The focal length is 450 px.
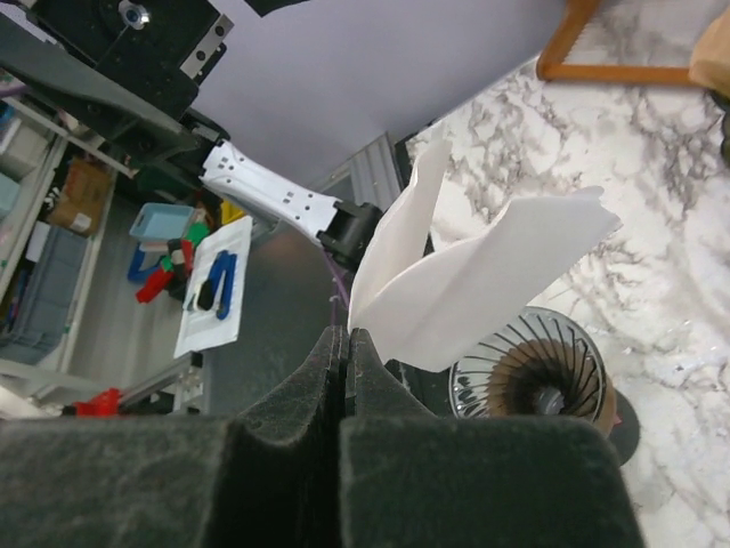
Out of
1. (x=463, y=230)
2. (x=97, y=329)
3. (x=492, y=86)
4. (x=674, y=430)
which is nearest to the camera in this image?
(x=674, y=430)

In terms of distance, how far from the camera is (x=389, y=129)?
32.97 inches

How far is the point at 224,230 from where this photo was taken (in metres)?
1.057

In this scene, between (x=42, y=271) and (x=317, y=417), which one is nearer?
(x=317, y=417)

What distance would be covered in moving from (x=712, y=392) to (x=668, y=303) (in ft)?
0.306

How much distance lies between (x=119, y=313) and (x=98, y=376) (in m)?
0.411

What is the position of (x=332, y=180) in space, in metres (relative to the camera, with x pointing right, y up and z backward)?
(-0.072, 0.191, -0.892)

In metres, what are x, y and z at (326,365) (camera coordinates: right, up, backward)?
(-0.010, -0.020, -0.102)

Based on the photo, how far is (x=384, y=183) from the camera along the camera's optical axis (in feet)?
2.616

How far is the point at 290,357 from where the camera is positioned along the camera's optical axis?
751 mm

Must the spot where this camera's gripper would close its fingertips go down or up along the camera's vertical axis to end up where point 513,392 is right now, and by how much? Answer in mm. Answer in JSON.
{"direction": "down", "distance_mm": 75}

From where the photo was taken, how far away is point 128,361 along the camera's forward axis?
7.825ft

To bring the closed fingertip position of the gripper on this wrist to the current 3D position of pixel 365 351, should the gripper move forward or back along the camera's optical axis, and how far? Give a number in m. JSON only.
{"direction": "back", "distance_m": 0.036}

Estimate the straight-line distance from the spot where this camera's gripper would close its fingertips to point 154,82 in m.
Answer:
0.215

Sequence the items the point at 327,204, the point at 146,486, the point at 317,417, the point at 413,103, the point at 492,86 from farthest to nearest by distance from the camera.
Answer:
the point at 413,103 > the point at 492,86 > the point at 327,204 > the point at 317,417 > the point at 146,486

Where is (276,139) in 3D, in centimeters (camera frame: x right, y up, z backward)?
(-16.9, 25.2, -82.1)

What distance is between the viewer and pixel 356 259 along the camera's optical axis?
1.918 ft

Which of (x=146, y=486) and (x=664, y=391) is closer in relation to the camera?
(x=146, y=486)

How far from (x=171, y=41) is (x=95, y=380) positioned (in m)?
2.351

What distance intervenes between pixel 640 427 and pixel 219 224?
2231mm

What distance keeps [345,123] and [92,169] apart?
2.089m

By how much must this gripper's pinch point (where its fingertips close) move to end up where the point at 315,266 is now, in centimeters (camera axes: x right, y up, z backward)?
(-9.0, 3.9, -65.8)

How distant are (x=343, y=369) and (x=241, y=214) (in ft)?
7.150

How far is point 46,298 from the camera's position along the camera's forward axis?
1.876 m

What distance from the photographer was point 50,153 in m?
2.212

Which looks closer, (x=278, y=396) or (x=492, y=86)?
(x=278, y=396)

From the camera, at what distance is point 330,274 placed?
77.5 centimetres
